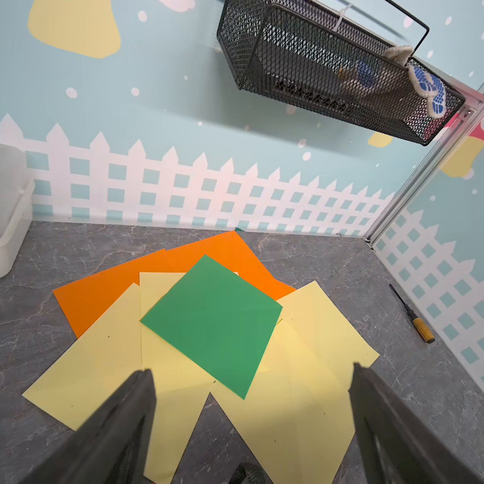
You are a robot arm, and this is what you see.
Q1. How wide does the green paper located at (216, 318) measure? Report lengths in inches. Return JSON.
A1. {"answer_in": 7.6}

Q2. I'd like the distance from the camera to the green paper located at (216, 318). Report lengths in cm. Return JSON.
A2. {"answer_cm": 47.4}

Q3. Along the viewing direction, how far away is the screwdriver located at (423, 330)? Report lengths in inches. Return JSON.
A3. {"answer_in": 24.9}

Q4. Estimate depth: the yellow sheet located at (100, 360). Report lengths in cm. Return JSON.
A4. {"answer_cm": 36.6}

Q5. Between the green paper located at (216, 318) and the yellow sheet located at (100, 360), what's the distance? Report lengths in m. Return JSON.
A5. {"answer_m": 0.182}

